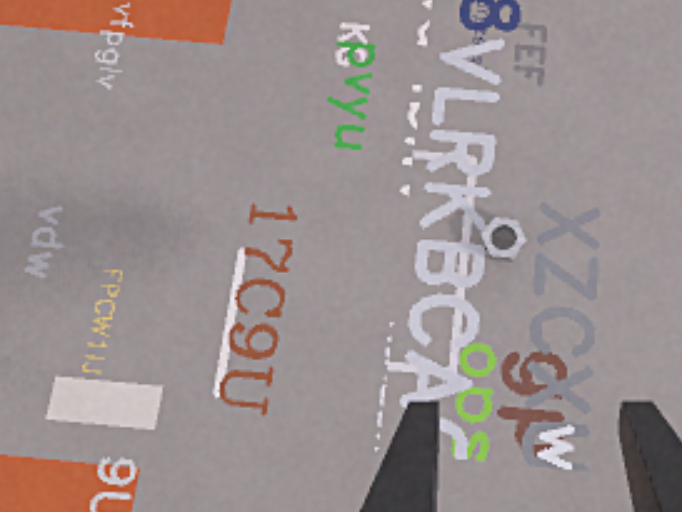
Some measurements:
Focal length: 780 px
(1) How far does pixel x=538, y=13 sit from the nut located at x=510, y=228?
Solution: It's about 3.3 inches.
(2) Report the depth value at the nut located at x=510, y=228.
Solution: Roughly 9.8 inches.
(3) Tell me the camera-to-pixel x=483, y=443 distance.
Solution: Depth: 9.5 inches.
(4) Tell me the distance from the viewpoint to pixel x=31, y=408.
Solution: Depth: 10.5 inches.
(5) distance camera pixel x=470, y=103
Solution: The camera is 10.5 inches from pixel x=470, y=103.
